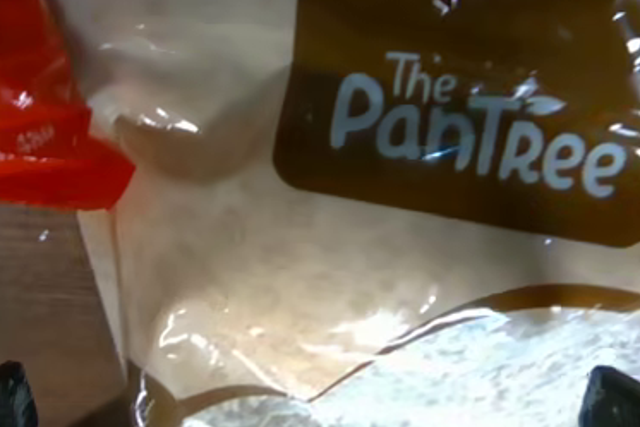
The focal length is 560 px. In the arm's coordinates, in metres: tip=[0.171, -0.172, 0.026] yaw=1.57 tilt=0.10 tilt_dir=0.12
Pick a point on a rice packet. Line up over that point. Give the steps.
Rice packet: pixel (453, 276)
Going straight down, the gripper lands at: (307, 339)
Gap right in the picture ~ 0.027 m
Gap up in the picture ~ 0.013 m
Picture right, in the arm's axes = (cos(yaw), sin(yaw)) = (cos(1.57), sin(1.57)) = (0.001, 1.000)
Picture up, in the arm's axes = (-sin(yaw), cos(yaw)) = (-1.000, 0.001)
Move = gap right * picture right + gap up * picture up = 0.027 * (0.001, 1.000) + 0.013 * (-1.000, 0.001) = (-0.013, 0.027) m
New position = tip + move = (0.171, -0.172) + (-0.013, 0.027) = (0.158, -0.145) m
Length of the move = sqrt((-0.013)**2 + 0.027**2) = 0.030 m
Lined up before the move (within 0.02 m)? 0.030 >= 0.02, so no
